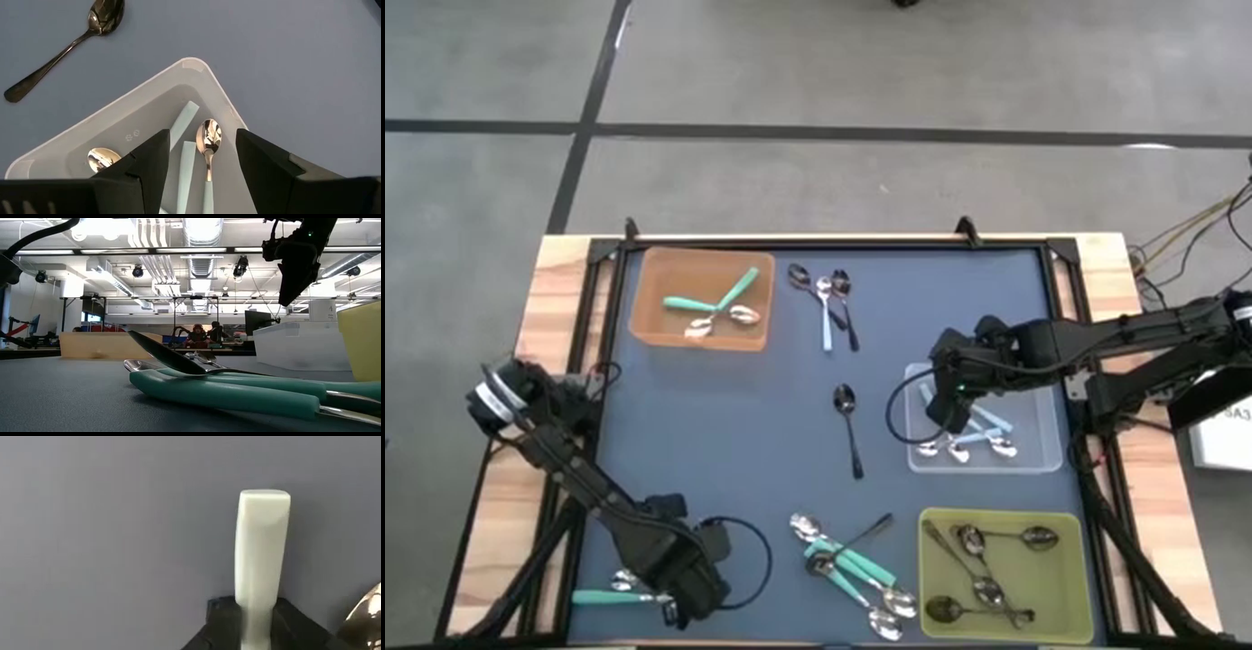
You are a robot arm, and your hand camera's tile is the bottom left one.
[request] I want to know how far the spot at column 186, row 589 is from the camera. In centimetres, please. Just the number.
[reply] 10.3
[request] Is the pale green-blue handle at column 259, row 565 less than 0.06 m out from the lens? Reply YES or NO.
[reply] NO
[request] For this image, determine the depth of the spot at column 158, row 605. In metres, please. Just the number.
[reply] 0.107
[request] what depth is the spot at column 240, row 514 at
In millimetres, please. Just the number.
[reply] 83
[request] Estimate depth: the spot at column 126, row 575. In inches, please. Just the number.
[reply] 4.1
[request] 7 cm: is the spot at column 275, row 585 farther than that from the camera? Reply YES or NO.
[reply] YES
